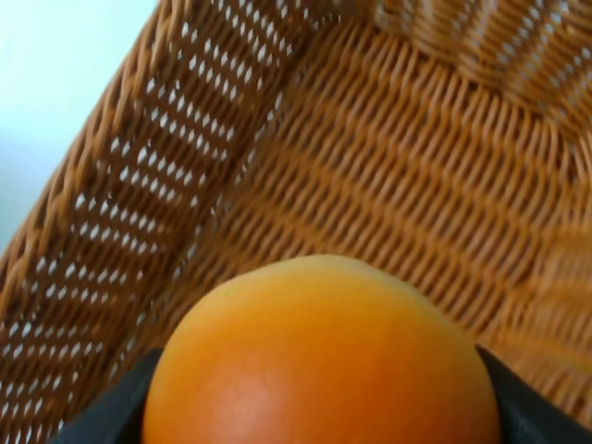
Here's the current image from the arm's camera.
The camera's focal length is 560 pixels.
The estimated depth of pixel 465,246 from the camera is 22.8 centimeters.
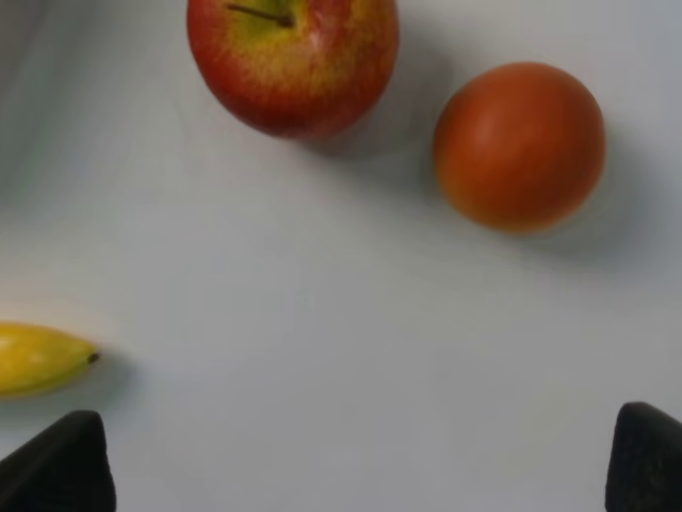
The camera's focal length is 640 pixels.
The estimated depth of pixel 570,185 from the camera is 23.3 centimeters.
